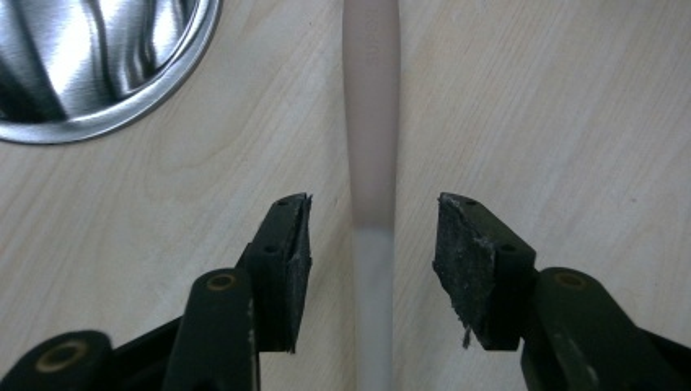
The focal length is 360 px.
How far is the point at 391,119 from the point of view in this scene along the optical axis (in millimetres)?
152

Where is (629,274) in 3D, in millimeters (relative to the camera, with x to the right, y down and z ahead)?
(124, 34, 154)

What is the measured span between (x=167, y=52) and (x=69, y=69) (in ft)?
0.146

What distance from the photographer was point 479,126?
157mm

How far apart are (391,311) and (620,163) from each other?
12.1 cm

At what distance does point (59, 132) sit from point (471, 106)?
0.611 feet

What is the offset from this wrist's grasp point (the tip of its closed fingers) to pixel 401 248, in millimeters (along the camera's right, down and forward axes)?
(15, 15, 41)

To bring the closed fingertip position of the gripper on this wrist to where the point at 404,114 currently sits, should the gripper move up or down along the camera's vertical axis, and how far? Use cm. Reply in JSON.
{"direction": "up", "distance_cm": 4.3}

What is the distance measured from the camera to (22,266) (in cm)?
15.8

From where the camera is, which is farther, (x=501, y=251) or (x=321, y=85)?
(x=321, y=85)

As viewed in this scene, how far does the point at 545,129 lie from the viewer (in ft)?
0.515

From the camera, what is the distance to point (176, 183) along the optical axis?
0.522 feet

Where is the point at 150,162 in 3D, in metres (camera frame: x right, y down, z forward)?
(-0.088, -0.015, 0.160)

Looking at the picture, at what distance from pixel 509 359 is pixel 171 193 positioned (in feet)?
0.543

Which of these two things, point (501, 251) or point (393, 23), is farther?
point (393, 23)

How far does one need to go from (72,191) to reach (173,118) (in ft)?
0.186

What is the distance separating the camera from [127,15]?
16.0cm

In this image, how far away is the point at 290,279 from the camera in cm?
7.3

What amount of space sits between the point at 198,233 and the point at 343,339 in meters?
0.079

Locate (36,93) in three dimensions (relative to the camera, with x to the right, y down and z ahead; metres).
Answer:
(-0.140, -0.046, 0.159)

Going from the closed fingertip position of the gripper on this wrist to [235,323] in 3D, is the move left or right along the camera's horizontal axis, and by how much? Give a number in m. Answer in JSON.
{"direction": "left", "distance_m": 0.028}

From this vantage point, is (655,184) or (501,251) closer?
(501,251)

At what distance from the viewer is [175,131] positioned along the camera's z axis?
0.160 meters

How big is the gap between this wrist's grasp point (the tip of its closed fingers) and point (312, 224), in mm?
49

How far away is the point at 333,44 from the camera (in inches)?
6.29
